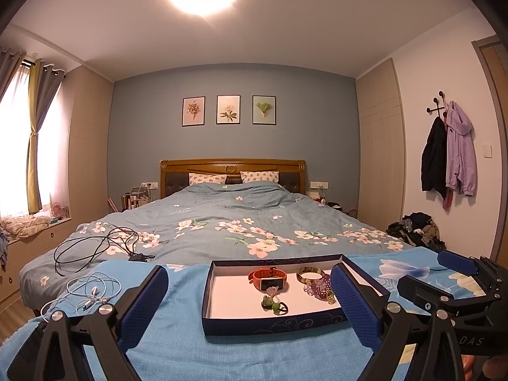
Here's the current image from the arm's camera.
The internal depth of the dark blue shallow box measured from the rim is 2.8 cm.
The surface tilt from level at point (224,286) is 2°.
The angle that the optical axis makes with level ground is 4°.
